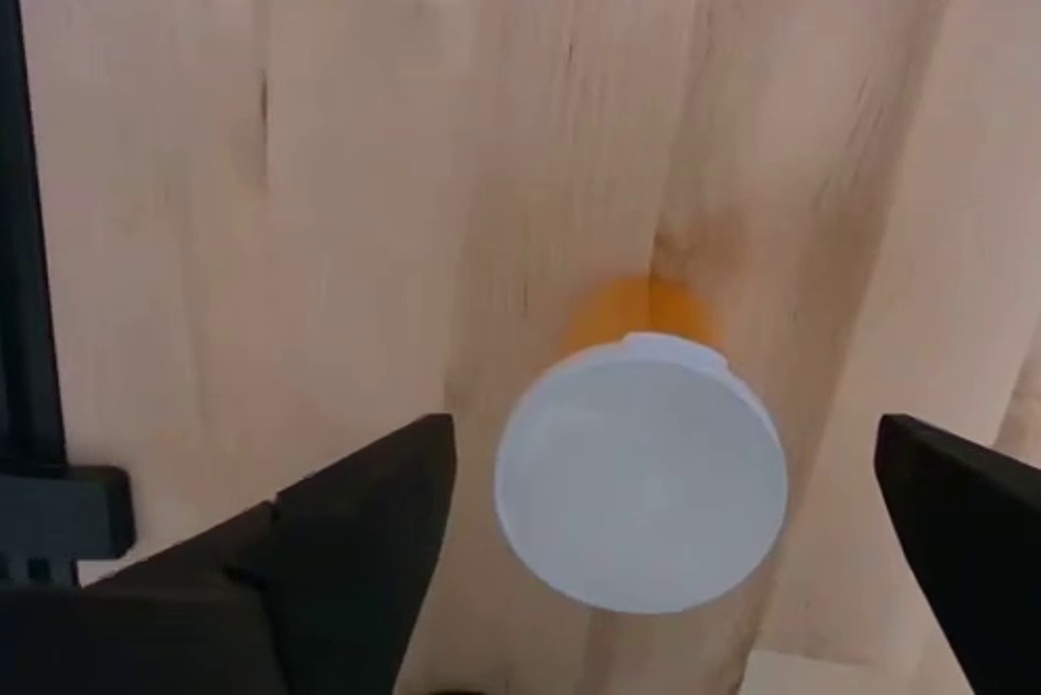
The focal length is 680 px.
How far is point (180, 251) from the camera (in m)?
0.163
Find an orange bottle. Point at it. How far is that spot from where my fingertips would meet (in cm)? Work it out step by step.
Where the fingertips would meet: at (675, 438), depth: about 10.9 cm
Orange bottle: at (641, 466), depth: about 9.9 cm
Forward = object depth - fingertip depth = 9.9 - 10.9 = -1.0 cm
Right of the fingertips: about -0.6 cm
Down from the fingertips: about 0.3 cm
Straight-line distance = sqrt(forward^2 + right^2 + down^2) = sqrt((-1.0)^2 + (-0.6)^2 + 0.3^2) = 1.2 cm
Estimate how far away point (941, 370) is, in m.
0.160
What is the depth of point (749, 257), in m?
0.156
